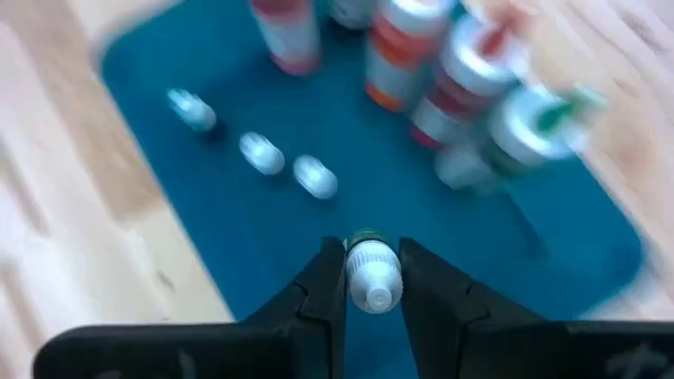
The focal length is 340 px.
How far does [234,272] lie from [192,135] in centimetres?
11.3

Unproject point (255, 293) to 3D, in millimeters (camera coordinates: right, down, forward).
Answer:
(-47, 58, 196)

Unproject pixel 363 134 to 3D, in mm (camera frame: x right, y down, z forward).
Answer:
(18, -41, 242)

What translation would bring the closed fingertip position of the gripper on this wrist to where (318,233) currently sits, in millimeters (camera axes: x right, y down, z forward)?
(-24, 10, 125)

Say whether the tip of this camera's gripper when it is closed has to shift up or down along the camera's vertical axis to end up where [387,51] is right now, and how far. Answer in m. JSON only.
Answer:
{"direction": "up", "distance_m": 0.092}

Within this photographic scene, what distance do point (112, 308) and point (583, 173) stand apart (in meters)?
0.299

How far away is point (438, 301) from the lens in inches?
2.74

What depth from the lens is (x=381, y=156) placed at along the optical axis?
0.787 feet

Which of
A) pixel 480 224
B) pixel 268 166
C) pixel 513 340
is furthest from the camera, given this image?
pixel 480 224

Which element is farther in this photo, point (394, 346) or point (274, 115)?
point (274, 115)

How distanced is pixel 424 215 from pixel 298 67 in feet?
0.448

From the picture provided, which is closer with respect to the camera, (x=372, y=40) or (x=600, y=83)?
(x=372, y=40)

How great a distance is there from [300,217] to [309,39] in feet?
0.391

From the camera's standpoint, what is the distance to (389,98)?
0.225m

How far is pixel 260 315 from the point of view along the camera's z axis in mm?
62

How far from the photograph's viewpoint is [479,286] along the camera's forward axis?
72 mm

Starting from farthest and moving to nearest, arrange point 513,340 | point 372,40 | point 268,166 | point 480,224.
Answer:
point 480,224 → point 268,166 → point 372,40 → point 513,340

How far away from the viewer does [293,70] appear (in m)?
0.245

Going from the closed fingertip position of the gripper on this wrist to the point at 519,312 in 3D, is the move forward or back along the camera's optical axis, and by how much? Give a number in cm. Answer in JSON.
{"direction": "back", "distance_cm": 4.8}

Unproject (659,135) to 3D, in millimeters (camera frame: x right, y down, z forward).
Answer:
(224, -39, 236)

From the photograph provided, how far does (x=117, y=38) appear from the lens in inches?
7.36

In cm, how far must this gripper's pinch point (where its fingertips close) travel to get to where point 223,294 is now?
8.9

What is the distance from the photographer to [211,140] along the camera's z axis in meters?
0.245

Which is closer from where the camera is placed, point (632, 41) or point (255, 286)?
point (255, 286)

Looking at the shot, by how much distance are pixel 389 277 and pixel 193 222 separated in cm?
12.5

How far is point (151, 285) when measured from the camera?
0.765ft

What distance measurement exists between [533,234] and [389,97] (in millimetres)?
134
